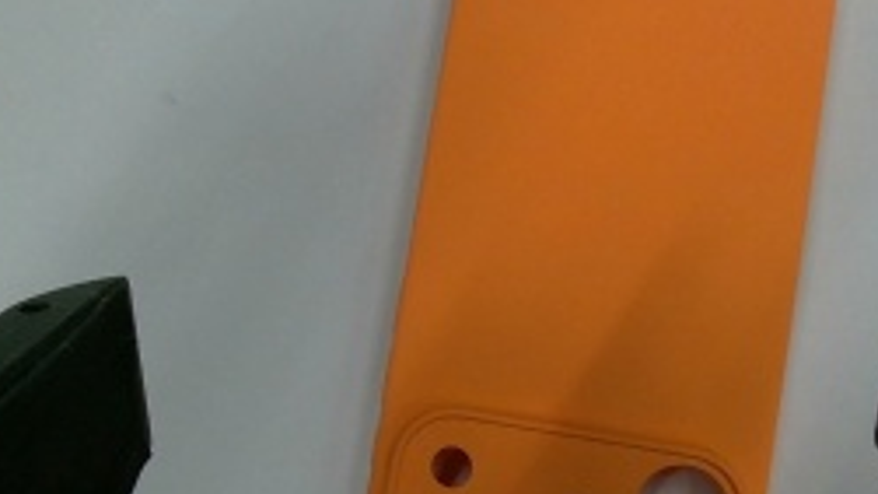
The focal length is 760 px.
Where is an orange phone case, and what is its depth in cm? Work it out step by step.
Location: (596, 306)
Opposite edges: (409, 258), (793, 315)
Span in the image = sqrt((793 - 409)^2 + (315 - 258)^2) = 388 px
Actual span ≈ 7.6 cm
Distance = focal length * actual span / span in the image = 760 * 7.6 / 388 = 14.9 cm
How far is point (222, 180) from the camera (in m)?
0.167
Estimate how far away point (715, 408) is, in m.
0.146
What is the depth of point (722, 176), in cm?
15.0
